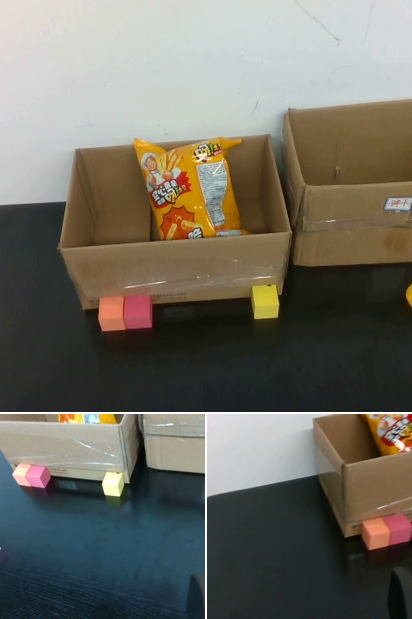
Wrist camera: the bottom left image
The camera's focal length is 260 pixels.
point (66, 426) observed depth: 493mm
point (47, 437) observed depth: 528mm
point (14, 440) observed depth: 561mm
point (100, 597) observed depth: 433mm
